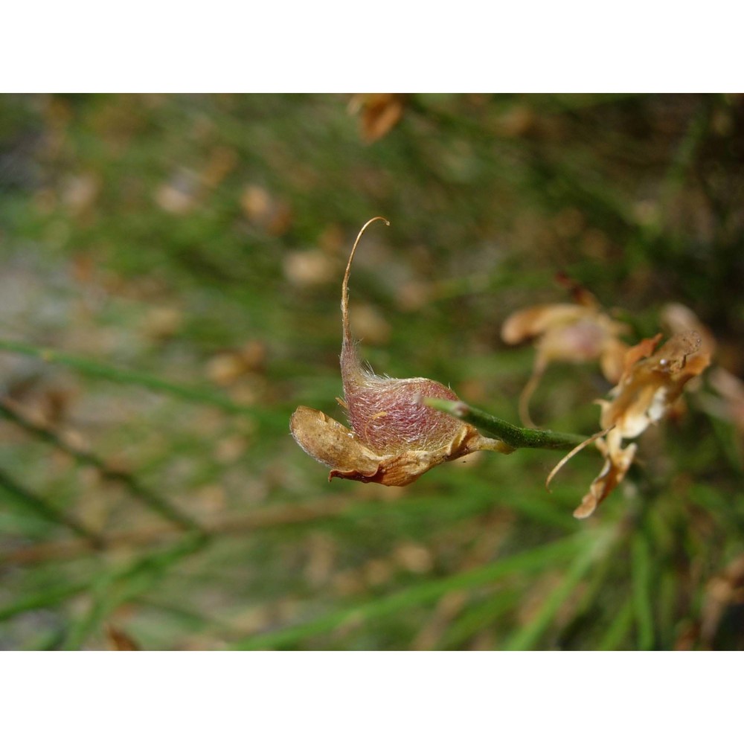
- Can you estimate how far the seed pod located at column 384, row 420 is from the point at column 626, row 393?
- 0.9 inches
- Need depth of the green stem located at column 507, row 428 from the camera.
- 3.0 inches
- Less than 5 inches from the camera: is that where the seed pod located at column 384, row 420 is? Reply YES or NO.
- YES
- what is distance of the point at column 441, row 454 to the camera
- 3.2 inches
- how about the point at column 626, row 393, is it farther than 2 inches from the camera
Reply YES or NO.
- YES
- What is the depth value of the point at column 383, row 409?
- 3.3 inches
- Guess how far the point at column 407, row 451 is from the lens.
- 3.2 inches
